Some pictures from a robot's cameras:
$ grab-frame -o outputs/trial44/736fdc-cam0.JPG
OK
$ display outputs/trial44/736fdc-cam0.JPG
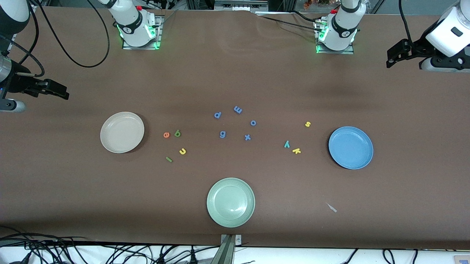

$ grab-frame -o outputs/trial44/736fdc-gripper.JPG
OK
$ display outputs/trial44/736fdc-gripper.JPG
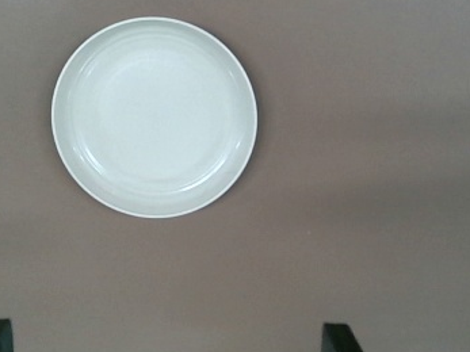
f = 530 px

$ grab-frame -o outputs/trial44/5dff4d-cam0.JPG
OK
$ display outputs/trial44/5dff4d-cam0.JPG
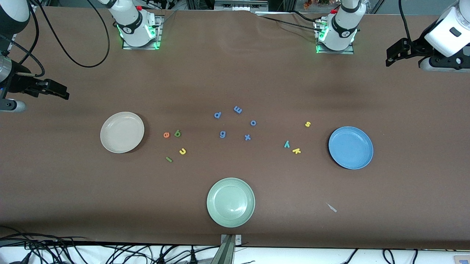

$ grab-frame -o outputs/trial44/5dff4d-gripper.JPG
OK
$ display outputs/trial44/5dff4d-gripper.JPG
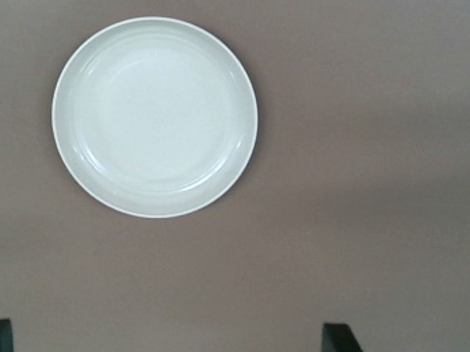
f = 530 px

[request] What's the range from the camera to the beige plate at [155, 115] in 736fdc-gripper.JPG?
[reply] Looks like 525 mm.
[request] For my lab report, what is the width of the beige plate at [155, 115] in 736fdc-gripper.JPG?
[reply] I'd estimate 200 mm.
